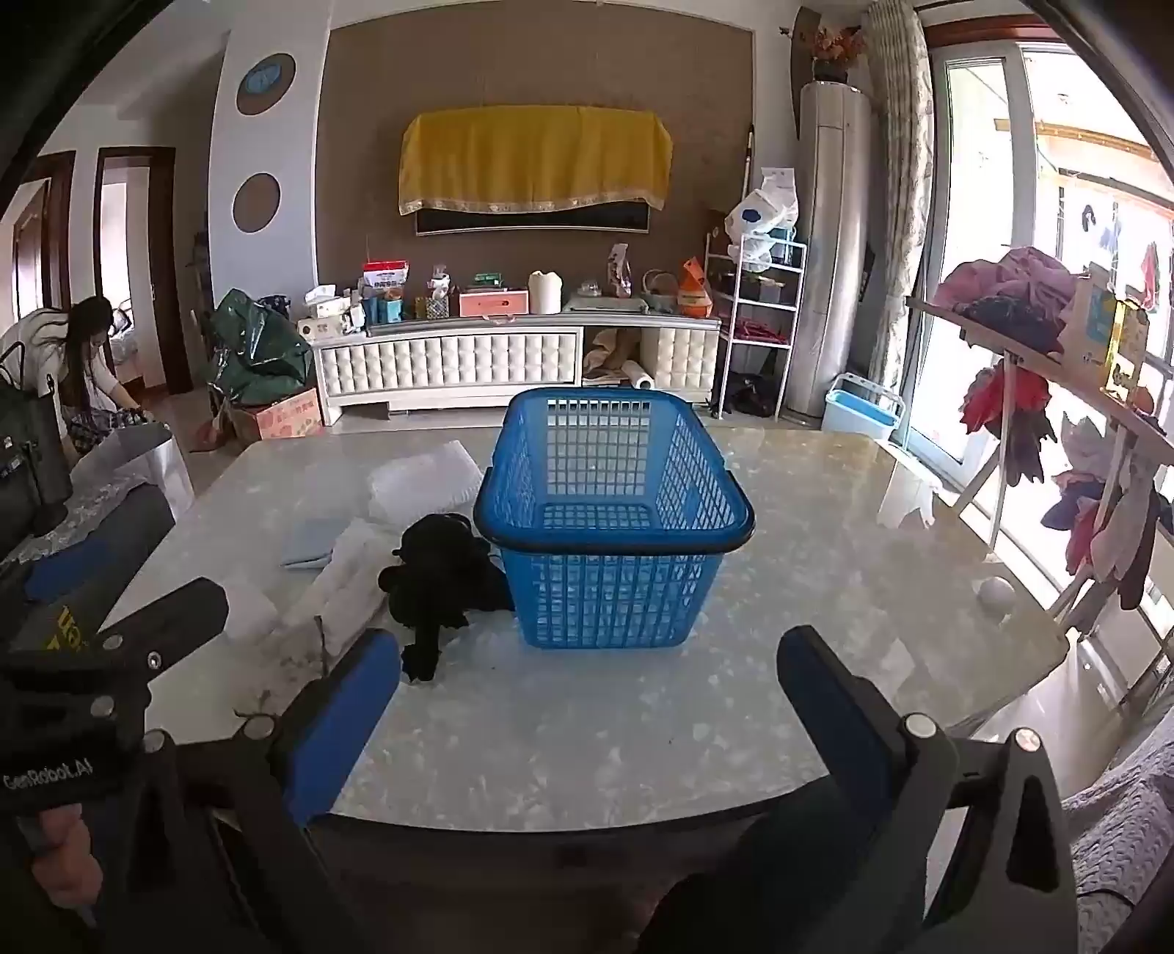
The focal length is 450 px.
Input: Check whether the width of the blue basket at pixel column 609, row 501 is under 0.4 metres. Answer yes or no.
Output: yes
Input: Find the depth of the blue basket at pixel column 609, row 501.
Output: 0.488 metres
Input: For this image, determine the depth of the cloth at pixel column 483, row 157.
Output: 1.394 metres
